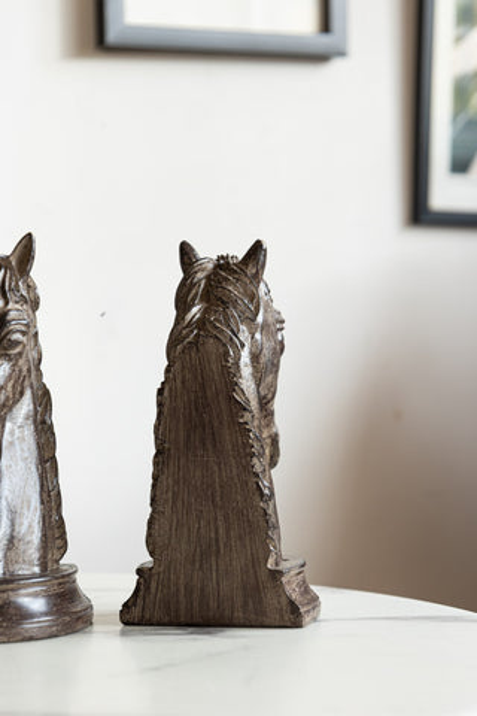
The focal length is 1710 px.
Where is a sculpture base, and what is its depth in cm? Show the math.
Position in the image: (221, 613)
Edges: (122, 606), (318, 598)
Span in the image = sqrt((318 - 122)^2 + (606 - 598)^2) = 196 px
Real span: about 11.4 cm
Distance = focal length * real span / span in the image = 1710 * 11.4 / 196 = 99.5 cm
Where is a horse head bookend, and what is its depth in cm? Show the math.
Position in the image: (219, 460)
Edges: (216, 624), (222, 257)
Span in the image = sqrt((222 - 216)^2 + (624 - 257)^2) = 367 px
Real span: about 21.6 cm
Distance = focal length * real span / span in the image = 1710 * 21.6 / 367 = 100.6 cm
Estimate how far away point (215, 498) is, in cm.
100.1
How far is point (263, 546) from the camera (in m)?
0.99
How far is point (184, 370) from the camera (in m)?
1.00
